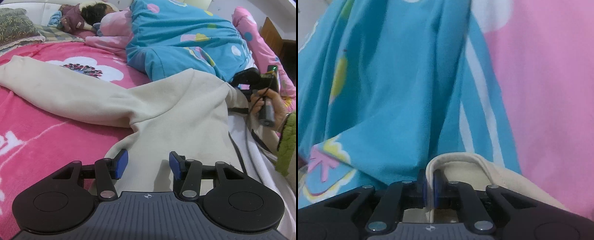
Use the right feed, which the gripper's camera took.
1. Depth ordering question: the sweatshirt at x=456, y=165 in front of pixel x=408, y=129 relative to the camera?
Yes.
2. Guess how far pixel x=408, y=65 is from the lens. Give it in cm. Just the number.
18.2
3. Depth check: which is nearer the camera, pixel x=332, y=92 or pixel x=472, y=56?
pixel x=472, y=56
